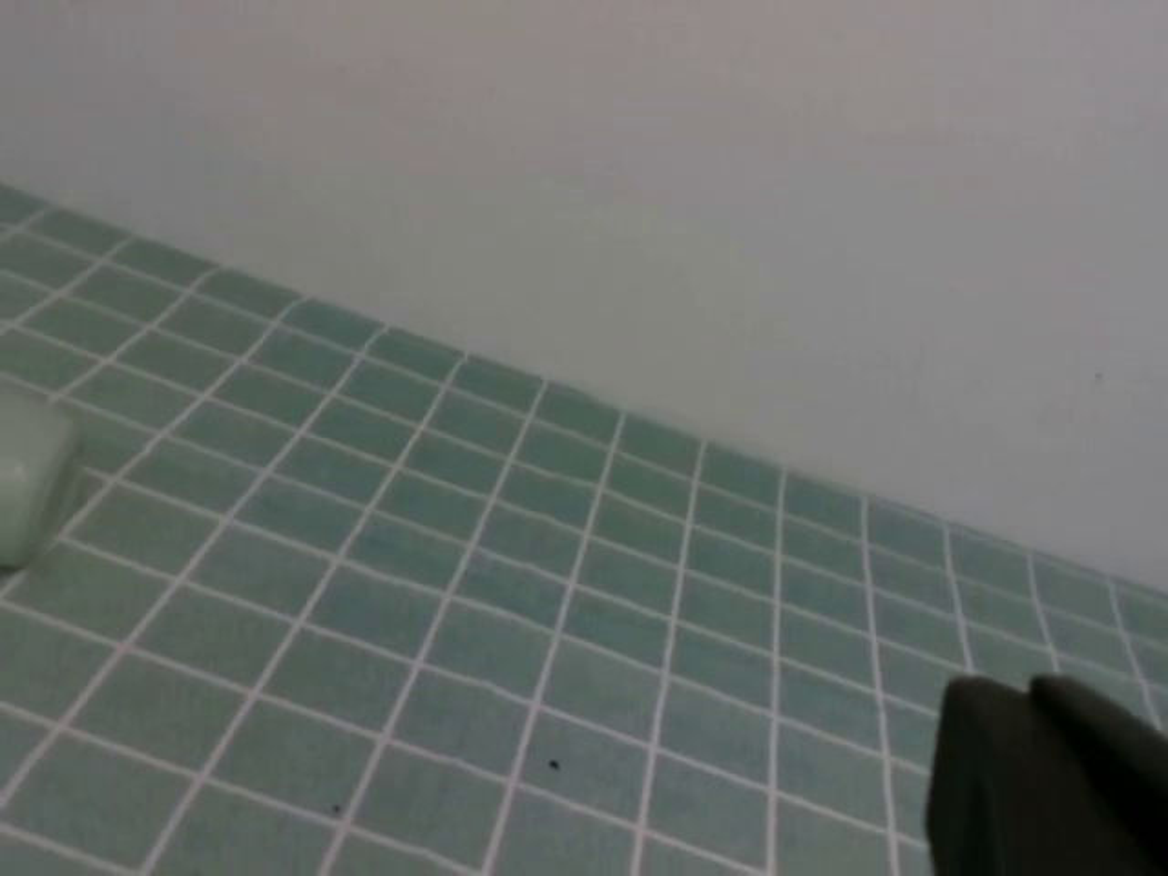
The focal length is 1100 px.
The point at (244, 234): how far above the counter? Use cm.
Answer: It's 2.3 cm up.
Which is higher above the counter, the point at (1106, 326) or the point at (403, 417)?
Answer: It's the point at (1106, 326).
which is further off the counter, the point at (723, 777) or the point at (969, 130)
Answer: It's the point at (969, 130).
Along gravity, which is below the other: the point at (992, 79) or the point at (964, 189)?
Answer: It's the point at (964, 189).
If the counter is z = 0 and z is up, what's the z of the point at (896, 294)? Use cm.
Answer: It's 12.0 cm up.
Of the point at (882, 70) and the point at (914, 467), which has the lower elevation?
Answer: It's the point at (914, 467).
